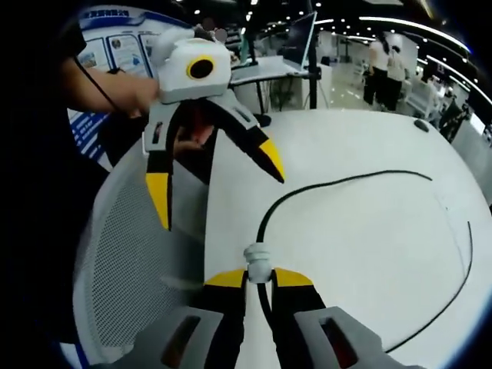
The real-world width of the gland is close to 1.8 cm.
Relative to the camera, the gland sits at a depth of 11.8 cm.
